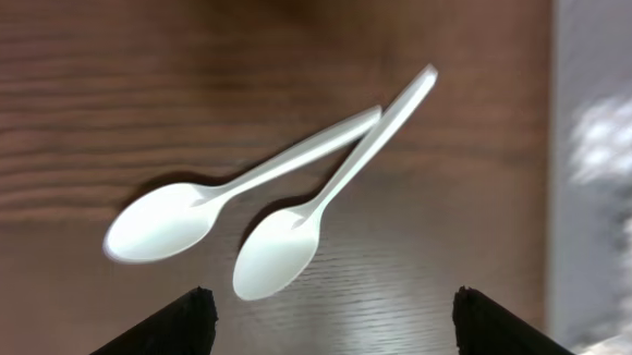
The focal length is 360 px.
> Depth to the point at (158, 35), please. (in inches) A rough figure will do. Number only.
7
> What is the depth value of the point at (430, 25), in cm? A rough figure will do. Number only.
20
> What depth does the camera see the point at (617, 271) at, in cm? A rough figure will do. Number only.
23
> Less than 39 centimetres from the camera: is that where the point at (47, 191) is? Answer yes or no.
Yes.
